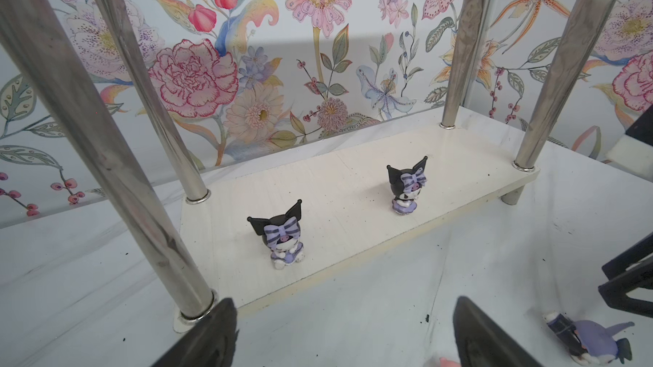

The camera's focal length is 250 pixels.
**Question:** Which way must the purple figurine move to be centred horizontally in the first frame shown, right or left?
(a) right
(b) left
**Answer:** b

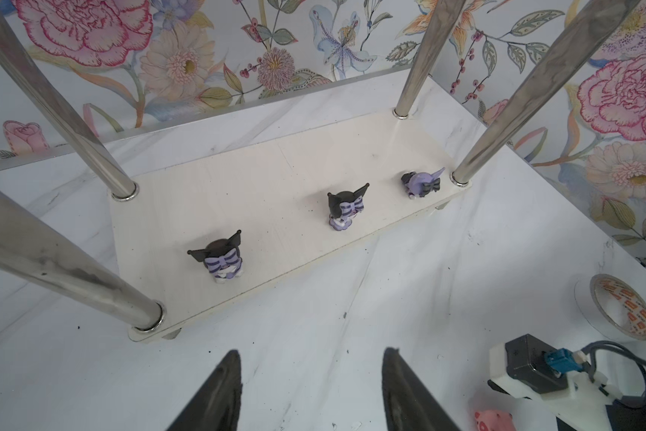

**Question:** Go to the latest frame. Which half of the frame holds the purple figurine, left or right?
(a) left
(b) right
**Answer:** a

